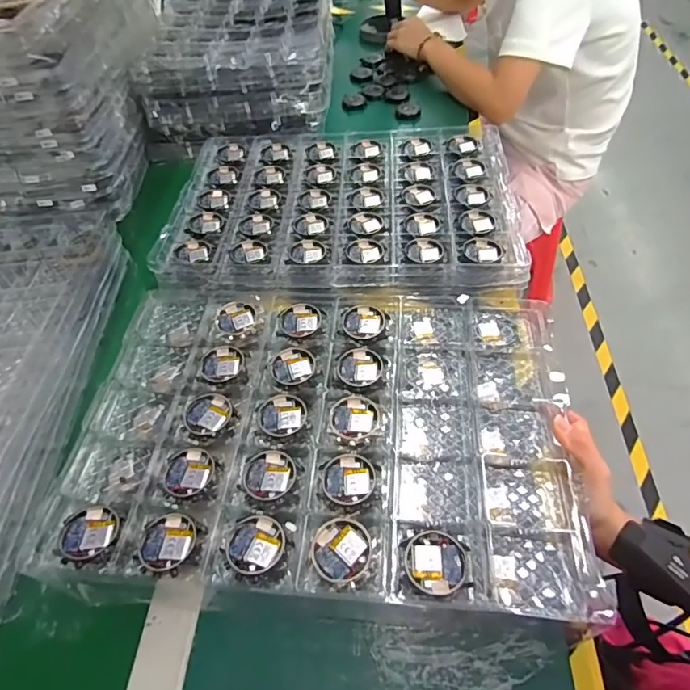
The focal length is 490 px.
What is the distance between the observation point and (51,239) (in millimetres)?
593

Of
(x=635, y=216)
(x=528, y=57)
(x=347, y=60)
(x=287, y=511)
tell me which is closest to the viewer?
(x=287, y=511)

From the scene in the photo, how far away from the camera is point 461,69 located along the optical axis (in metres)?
0.848

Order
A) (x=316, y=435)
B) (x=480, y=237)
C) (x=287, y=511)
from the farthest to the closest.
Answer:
(x=480, y=237) > (x=316, y=435) > (x=287, y=511)

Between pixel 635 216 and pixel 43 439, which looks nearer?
pixel 43 439

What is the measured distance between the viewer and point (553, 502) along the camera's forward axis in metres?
0.397

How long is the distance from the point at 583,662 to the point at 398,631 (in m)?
0.133

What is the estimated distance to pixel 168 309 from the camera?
0.552 metres

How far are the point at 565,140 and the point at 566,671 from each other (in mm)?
946

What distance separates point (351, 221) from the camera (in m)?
0.626

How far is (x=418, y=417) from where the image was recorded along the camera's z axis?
472 millimetres

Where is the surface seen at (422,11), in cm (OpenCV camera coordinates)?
(18.0, -77.0, 113.0)

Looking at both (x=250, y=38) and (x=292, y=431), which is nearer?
(x=292, y=431)

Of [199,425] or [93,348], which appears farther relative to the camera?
[93,348]

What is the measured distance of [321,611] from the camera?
382 mm

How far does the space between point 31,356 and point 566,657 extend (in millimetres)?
514

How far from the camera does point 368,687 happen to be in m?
0.352

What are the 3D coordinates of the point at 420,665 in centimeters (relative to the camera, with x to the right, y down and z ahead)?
(5.6, 23.6, 36.1)

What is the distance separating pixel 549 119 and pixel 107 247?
87.2cm

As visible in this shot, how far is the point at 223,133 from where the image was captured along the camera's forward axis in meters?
0.808

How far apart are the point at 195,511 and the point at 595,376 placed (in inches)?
50.38

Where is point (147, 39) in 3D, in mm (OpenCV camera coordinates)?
(-335, -518, 829)

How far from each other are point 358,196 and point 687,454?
117.1cm
